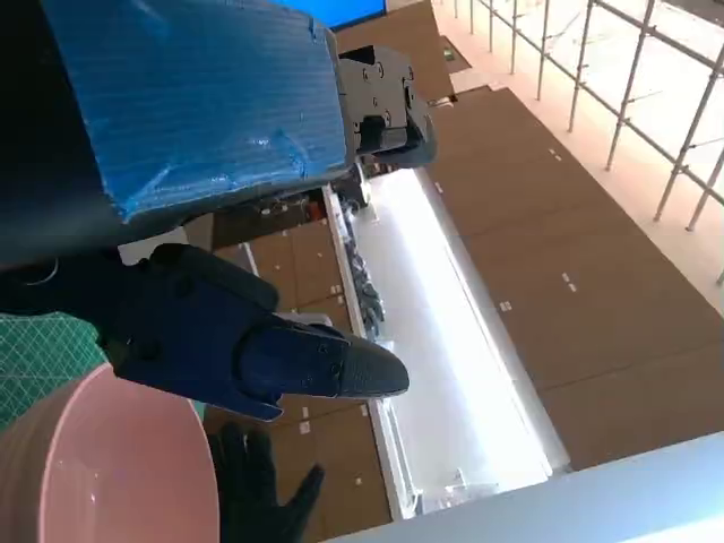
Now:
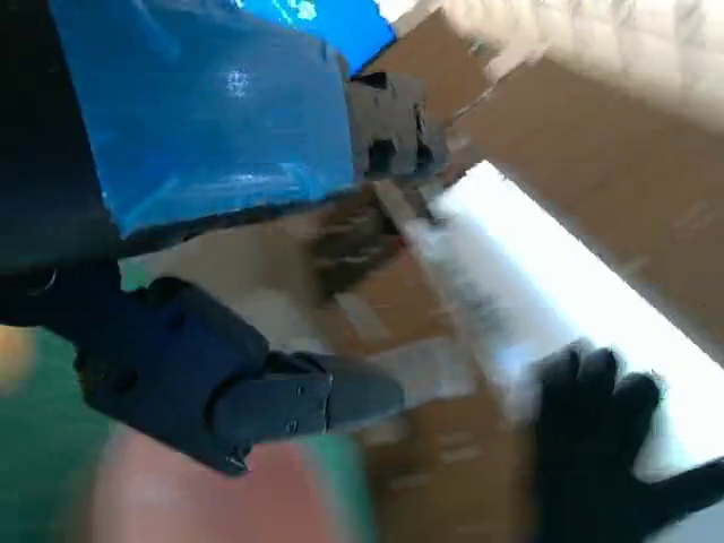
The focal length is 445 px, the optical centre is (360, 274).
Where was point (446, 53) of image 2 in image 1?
[423, 42]
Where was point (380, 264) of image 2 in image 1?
[296, 224]
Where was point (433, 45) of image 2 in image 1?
[414, 30]
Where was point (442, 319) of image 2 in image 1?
[341, 298]
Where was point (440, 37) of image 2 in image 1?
[423, 25]
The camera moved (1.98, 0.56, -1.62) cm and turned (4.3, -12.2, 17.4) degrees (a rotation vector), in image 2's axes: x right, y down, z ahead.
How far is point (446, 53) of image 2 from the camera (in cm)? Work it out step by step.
In image 1: (423, 42)
Lens distortion: small
With the camera's turn undone = (423, 42) rotated by (-4.3, 12.2, -17.4) degrees = (449, 53)
Shift in x = 449 − 446 = 3 px, too small to triangulate
Estimated depth ≈ 371.4 cm
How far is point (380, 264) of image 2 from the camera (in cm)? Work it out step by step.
In image 1: (296, 224)
Lens distortion: small
With the camera's turn undone = (296, 224) rotated by (-4.3, 12.2, -17.4) degrees = (383, 264)
Shift in x = 383 − 380 = 3 px, too small to triangulate
Estimated depth ≈ 297.3 cm
